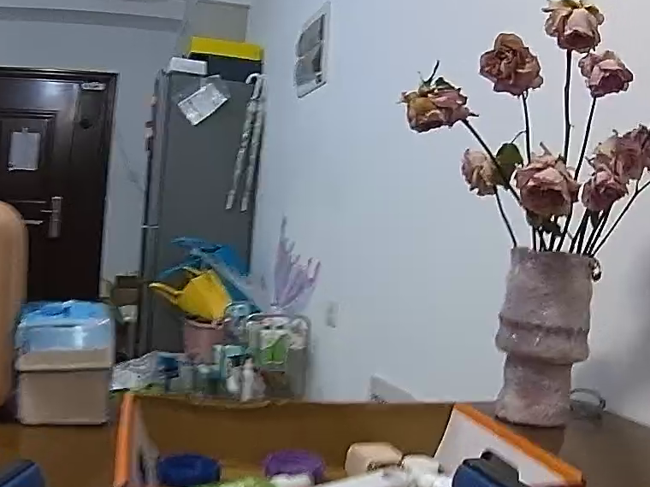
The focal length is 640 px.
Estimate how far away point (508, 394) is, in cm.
82.1
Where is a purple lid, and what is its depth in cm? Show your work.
Position in the image: (288, 460)
Opposite edges: (264, 461), (324, 466)
Span in the image = sqrt((324 - 264)**2 + (466 - 461)**2) = 60 px
Physical span ~ 5.4 cm
Distance = focal length * physical span / span in the image = 640 * 5.4 / 60 = 57.6 cm
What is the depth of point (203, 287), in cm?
287.3
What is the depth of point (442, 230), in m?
1.485
